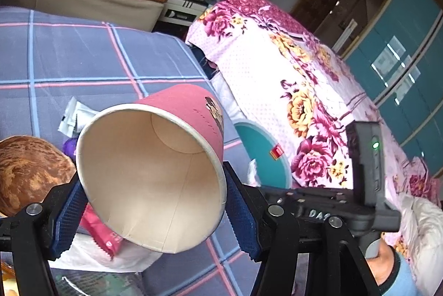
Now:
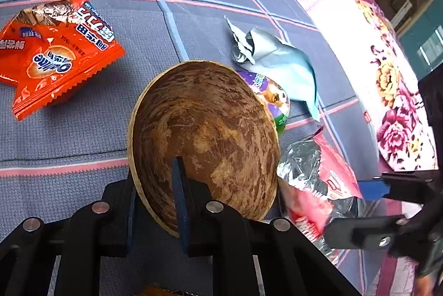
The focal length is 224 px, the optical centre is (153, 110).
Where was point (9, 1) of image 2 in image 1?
out of view
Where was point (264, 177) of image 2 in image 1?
hidden
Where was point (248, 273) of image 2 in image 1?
on the gripper
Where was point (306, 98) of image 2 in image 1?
hidden
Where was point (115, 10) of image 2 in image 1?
out of view
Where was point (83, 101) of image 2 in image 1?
out of view
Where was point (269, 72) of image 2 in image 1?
hidden
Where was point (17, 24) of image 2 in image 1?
out of view
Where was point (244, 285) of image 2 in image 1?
on the gripper
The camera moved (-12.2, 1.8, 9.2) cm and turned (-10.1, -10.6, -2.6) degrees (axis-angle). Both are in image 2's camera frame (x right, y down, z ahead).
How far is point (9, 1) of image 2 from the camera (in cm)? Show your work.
Same point in image 1: out of view, so can't triangulate
Depth ≈ 15.9 cm
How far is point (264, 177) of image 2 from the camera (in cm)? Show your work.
Same point in image 1: hidden, so can't triangulate
Depth ≈ 12.5 cm
